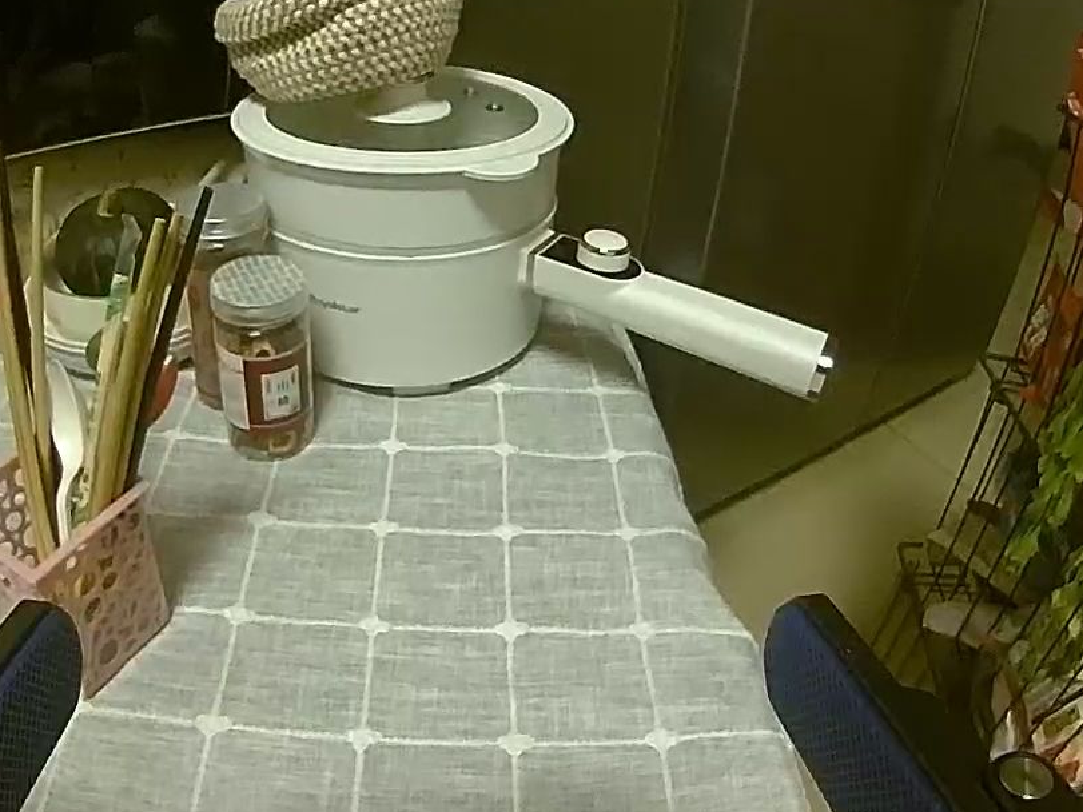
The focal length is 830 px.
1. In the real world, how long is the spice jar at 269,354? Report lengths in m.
0.127 m
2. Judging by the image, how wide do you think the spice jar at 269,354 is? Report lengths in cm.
5.7 cm
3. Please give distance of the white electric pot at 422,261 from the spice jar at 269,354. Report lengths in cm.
10.9 cm
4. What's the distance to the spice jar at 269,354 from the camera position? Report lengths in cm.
46.9 cm
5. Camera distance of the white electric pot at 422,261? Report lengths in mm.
498 mm
